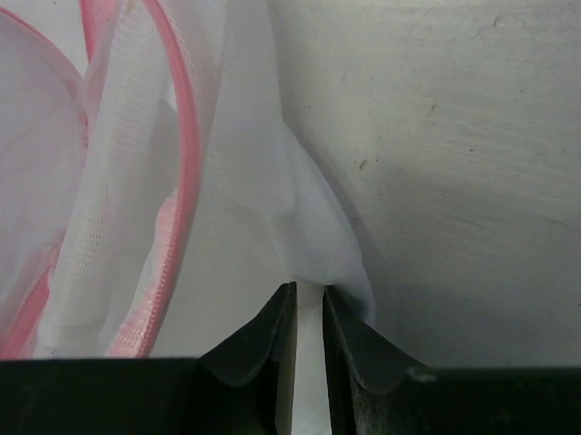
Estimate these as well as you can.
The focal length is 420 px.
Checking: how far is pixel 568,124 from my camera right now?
Somewhere near 0.081m.
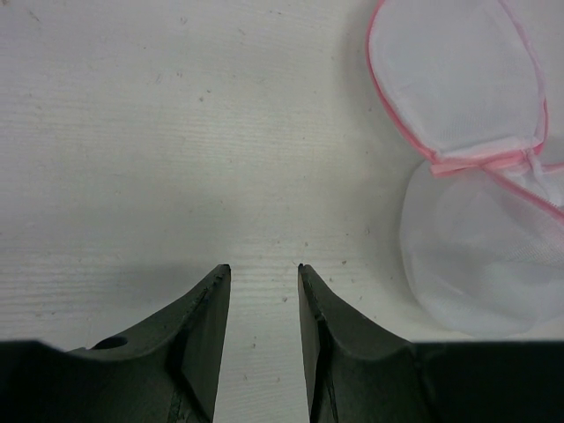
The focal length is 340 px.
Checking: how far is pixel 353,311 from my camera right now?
Somewhere near 0.096m.
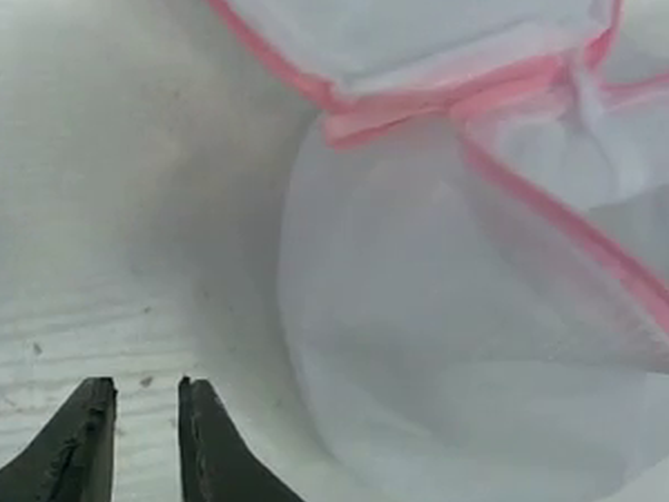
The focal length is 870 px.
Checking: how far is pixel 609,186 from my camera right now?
Somewhere near 0.227m.
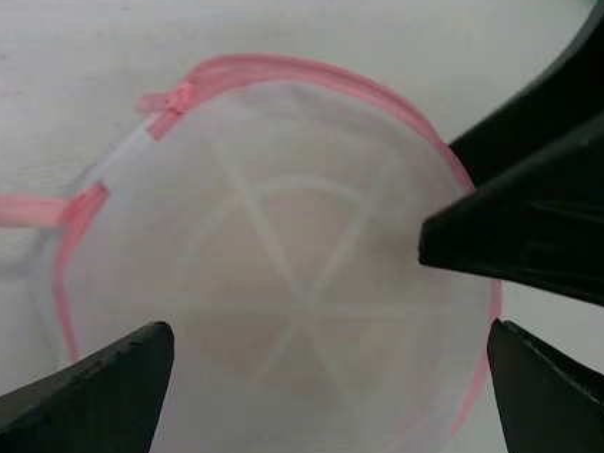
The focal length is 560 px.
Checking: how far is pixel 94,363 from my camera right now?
Somewhere near 0.115m.
